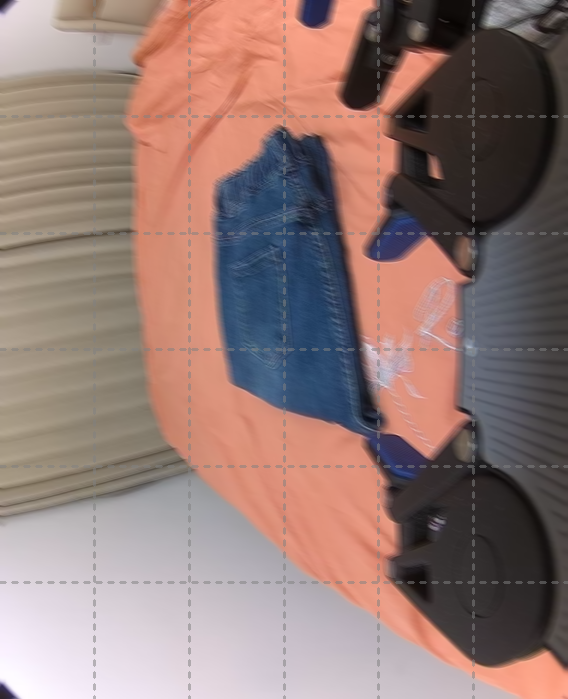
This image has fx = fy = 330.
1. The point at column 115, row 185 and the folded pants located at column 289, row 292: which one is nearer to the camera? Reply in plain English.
Between the point at column 115, row 185 and the folded pants located at column 289, row 292, the one closer to the camera is the folded pants located at column 289, row 292.
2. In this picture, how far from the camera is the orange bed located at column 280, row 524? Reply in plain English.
The z-distance from the camera to the orange bed located at column 280, row 524 is 19.0 inches.
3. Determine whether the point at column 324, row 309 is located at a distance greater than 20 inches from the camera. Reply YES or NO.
NO
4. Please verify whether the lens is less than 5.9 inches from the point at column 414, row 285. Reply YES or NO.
NO
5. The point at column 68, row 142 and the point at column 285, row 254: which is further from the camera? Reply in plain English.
Out of the point at column 68, row 142 and the point at column 285, row 254, the one further from the camera is the point at column 68, row 142.
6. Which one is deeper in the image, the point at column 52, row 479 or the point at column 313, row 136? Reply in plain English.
In this photo, of the point at column 313, row 136 and the point at column 52, row 479, the more distant one is the point at column 52, row 479.
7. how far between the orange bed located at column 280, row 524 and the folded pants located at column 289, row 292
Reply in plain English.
In the real scene, the orange bed located at column 280, row 524 and the folded pants located at column 289, row 292 are separated by 15.3 inches, point to point.
